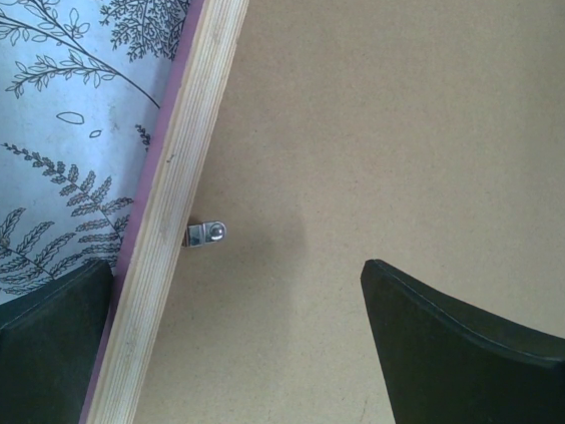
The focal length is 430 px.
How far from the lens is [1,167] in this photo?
0.130 metres

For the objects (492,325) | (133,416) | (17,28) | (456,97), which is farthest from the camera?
(456,97)

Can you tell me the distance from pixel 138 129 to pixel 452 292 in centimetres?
18.1

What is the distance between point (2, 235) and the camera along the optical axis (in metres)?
0.132

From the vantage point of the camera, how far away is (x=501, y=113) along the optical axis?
24.1 cm

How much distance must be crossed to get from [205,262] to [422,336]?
86 millimetres

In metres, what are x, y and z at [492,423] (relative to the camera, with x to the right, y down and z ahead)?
(0.035, 0.036, 0.076)

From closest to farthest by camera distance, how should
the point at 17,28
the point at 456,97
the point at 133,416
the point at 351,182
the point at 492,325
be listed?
1. the point at 492,325
2. the point at 17,28
3. the point at 133,416
4. the point at 351,182
5. the point at 456,97

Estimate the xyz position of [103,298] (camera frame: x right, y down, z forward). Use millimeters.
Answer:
(-57, 27, 132)

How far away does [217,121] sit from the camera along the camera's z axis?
0.158 meters

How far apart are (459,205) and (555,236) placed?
0.094m

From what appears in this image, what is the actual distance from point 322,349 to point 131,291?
0.094m

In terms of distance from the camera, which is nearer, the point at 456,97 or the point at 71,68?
the point at 71,68

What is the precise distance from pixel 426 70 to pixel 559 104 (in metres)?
0.113

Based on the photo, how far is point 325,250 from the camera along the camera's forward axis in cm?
19.1

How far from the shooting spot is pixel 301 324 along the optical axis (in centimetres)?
18.9

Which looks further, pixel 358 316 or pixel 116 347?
pixel 358 316

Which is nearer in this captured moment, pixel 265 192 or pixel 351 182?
pixel 265 192

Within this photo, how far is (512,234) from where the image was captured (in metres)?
0.258

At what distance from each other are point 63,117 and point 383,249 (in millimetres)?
148

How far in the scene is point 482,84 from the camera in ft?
0.759

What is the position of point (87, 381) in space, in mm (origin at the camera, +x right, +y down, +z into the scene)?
(-56, 49, 119)

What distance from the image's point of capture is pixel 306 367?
0.635 ft
